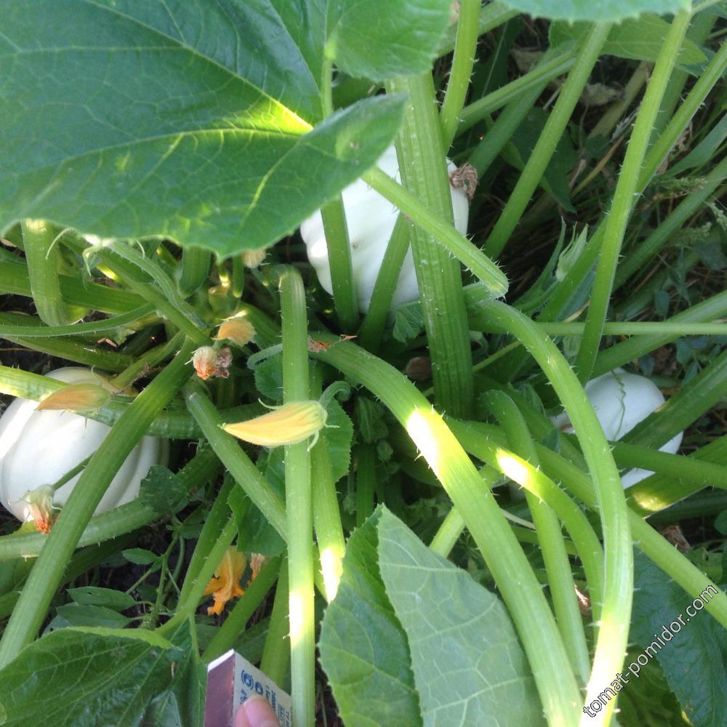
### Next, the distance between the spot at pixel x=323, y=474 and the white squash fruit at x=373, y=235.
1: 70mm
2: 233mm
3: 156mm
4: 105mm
2

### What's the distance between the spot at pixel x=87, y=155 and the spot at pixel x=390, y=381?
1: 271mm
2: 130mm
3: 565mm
1

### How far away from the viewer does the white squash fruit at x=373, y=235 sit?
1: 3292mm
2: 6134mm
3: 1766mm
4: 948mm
4

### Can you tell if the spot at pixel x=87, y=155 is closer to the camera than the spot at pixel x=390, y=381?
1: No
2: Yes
2

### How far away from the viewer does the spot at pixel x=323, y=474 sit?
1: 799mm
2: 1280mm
1

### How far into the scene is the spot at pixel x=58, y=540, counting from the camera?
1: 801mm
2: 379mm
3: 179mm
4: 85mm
1

